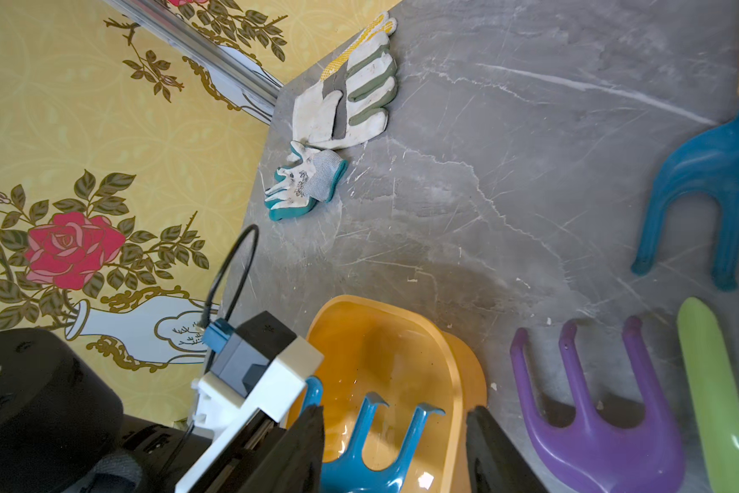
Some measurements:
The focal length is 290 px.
how far forward along the gripper's axis is the purple fork @ (620,465) relative to the finger tips around 2.6 cm
Seen from my wrist camera, is the purple fork @ (620,465) above or below my line, and how far? down 6.8 cm
From the jaws, how far left or right is the purple fork @ (620,465)? right 12.0 cm
